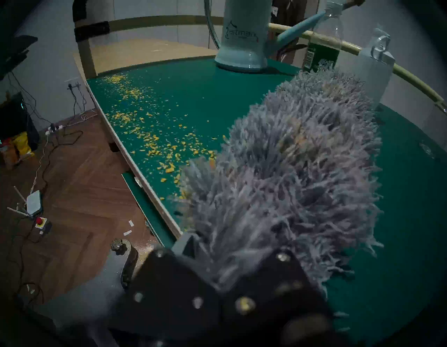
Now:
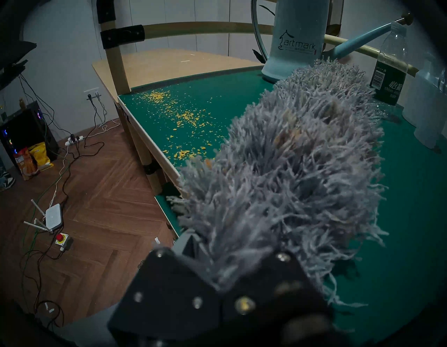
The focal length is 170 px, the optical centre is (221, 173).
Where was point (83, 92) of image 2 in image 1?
[64, 81]
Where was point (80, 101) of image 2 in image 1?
[60, 90]
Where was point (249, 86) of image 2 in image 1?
[199, 70]
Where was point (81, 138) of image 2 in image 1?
[61, 127]
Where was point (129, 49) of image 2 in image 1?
[109, 38]
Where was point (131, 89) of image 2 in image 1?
[97, 74]
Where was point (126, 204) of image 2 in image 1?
[102, 189]
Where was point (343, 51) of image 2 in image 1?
[285, 38]
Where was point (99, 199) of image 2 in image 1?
[76, 185]
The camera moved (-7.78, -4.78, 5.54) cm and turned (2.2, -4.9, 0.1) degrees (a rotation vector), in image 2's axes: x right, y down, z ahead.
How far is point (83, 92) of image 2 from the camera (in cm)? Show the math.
Match in image 1: (64, 81)
Lens distortion: too large to triangulate
Depth ≈ 158.7 cm
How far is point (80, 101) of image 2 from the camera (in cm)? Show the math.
Match in image 1: (60, 90)
Lens distortion: too large to triangulate
Depth ≈ 160.9 cm
